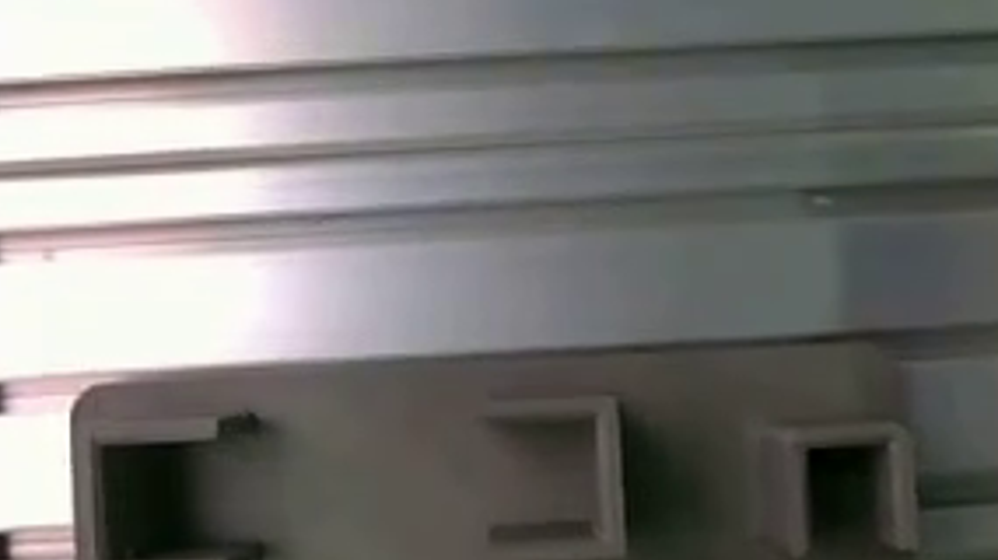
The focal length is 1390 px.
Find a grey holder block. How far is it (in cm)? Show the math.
Pixel: (831, 477)
Endpoints: (756, 491), (910, 485)
Span in pixels = √((910 − 756)² + (491 − 485)²) = 154 px
Real span ≈ 3.8 cm
Depth = focal length × real span / span in pixels = 1390 × 3.8 / 154 = 34.3 cm
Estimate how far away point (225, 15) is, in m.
0.371
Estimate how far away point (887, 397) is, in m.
0.366
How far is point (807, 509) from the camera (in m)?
0.325
